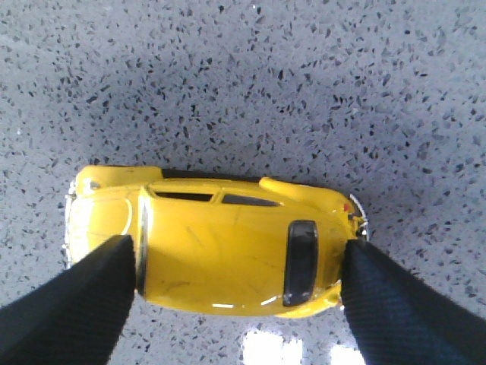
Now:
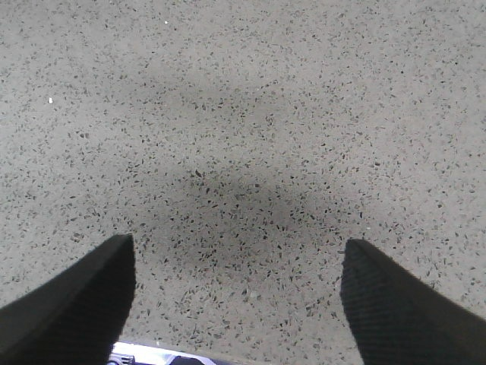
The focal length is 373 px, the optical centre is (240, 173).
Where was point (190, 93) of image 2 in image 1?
out of view
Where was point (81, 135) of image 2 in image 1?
out of view
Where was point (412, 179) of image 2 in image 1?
out of view
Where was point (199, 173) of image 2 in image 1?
out of view
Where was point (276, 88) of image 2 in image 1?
out of view
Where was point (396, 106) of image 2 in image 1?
out of view
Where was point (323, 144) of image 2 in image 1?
out of view
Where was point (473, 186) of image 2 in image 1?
out of view
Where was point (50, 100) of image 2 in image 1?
out of view
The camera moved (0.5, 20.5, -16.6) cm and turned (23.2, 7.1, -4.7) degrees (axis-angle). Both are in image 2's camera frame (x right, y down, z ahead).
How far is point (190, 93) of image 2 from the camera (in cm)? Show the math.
In image 1: out of view, so can't triangulate
Depth by eye: about 27.0 cm
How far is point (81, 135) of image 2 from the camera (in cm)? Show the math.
In image 1: out of view, so can't triangulate
Depth by eye: about 26.0 cm
